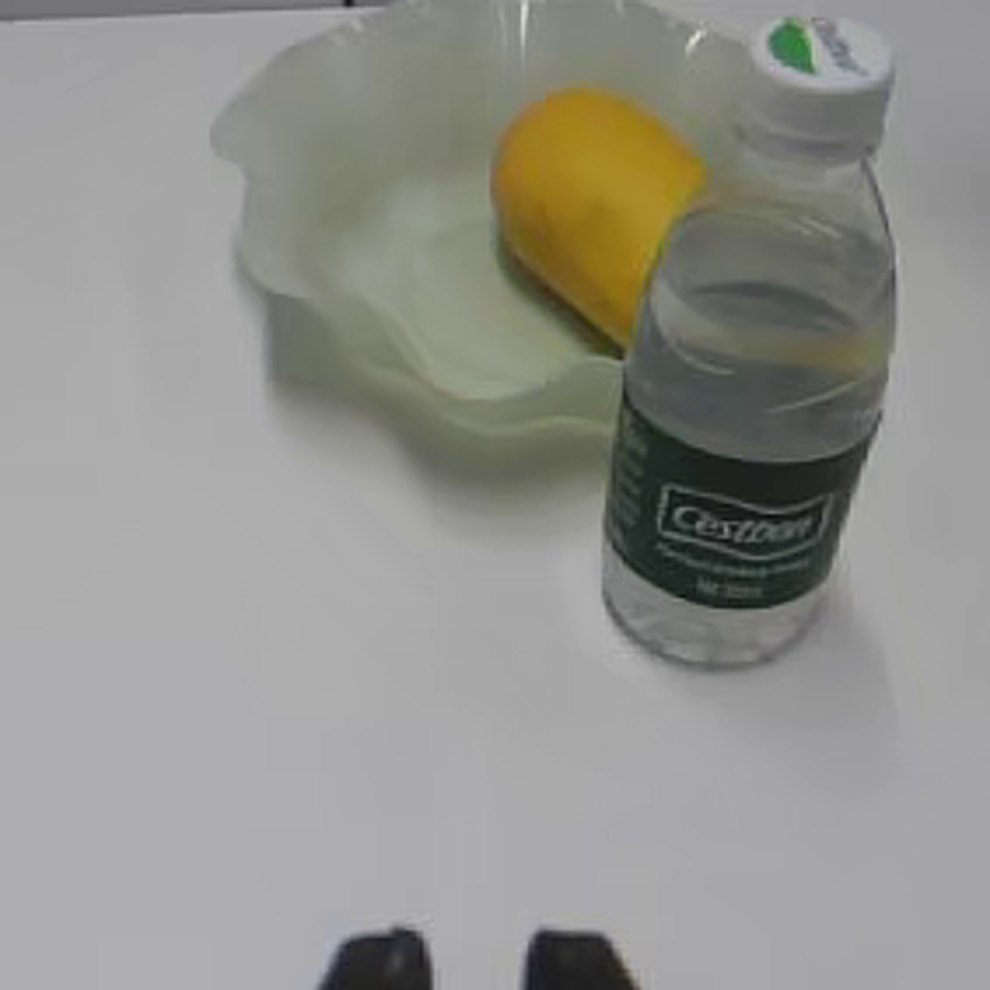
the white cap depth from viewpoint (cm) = 35.2
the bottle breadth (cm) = 5.8
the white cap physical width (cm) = 2.8
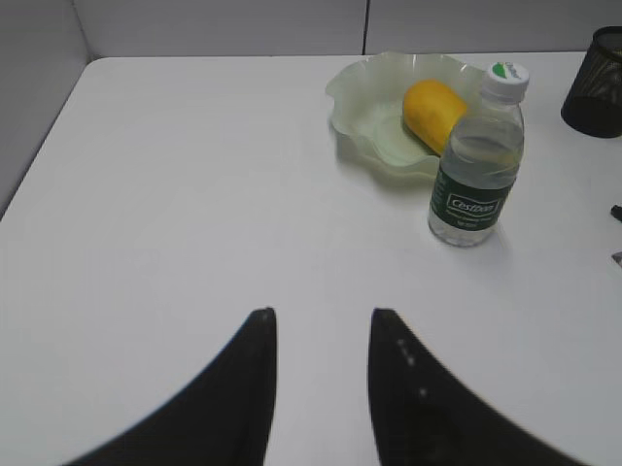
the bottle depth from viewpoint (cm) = 37.9
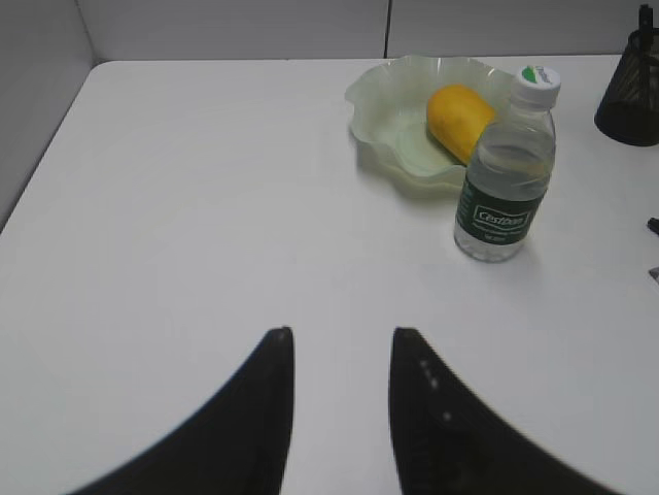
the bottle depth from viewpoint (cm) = 37.9
